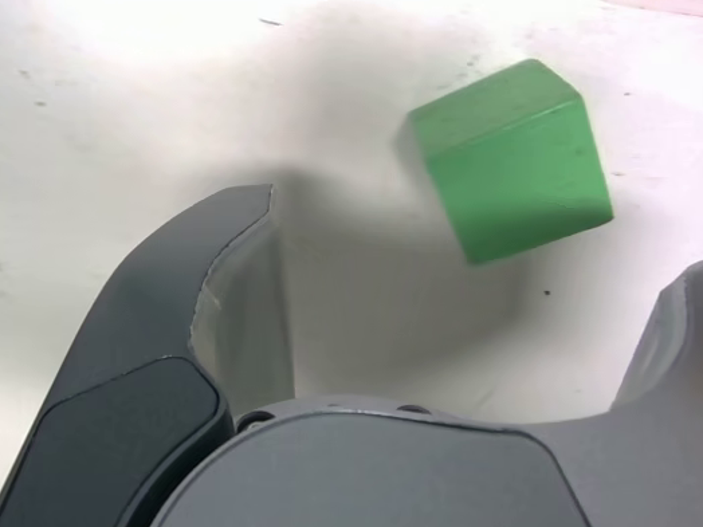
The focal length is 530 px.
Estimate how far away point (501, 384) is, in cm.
22.9
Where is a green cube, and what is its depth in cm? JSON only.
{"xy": [507, 142], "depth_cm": 13.2}
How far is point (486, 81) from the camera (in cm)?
16.1
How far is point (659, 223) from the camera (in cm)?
18.2
